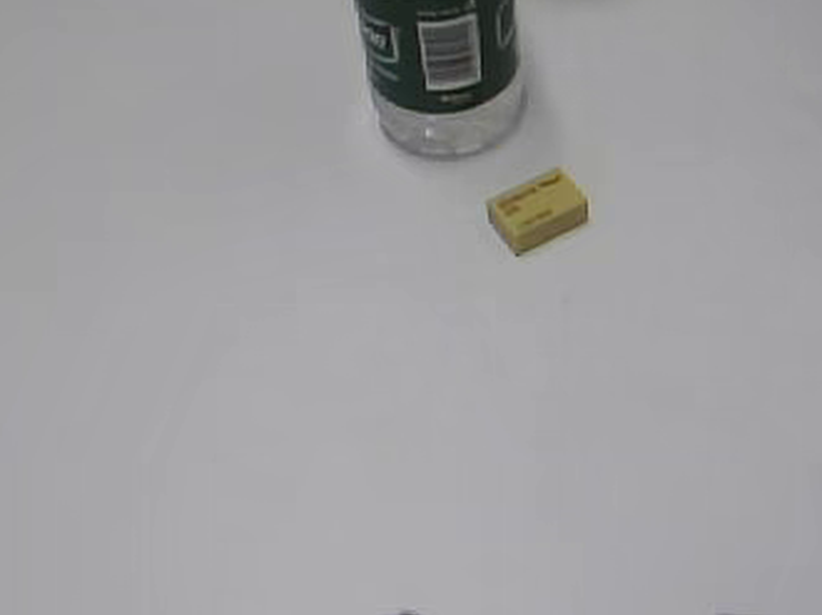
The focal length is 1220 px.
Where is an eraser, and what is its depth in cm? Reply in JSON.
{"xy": [531, 212], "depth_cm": 44.0}
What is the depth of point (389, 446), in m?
0.398
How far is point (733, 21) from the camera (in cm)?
51.7
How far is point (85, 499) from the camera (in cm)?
39.0
